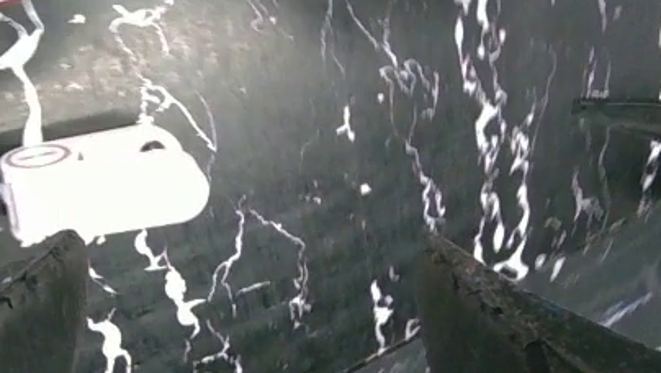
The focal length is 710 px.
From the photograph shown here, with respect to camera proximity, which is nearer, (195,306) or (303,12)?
(303,12)

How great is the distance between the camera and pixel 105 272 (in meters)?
0.27

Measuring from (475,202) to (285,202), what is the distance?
0.11m

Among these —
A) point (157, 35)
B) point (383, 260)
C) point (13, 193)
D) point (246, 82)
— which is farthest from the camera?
point (383, 260)

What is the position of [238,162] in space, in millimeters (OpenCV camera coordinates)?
(-39, -10, 289)

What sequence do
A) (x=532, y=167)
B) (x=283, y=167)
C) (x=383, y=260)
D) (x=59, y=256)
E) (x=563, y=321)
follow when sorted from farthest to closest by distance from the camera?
(x=532, y=167) > (x=383, y=260) > (x=283, y=167) > (x=59, y=256) > (x=563, y=321)

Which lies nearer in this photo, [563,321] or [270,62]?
[563,321]

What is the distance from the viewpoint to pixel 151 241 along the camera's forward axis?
0.919ft

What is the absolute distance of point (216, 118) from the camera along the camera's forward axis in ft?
0.91

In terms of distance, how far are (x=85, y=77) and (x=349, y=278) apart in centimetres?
16.2

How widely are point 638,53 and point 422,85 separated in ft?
0.49

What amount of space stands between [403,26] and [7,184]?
0.18m

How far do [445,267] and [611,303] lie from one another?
39.1 centimetres

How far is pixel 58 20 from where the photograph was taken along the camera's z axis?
231 mm

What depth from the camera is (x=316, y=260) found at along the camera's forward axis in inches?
12.99

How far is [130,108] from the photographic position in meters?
0.26

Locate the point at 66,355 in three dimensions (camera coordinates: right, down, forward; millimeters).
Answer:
(-49, 31, 127)

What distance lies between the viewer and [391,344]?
378mm

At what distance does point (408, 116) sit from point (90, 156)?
151 mm

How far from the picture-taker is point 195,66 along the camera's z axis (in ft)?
0.87

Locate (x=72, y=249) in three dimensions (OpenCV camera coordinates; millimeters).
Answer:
(-49, 12, 131)

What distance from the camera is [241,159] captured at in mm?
289

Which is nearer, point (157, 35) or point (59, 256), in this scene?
point (59, 256)
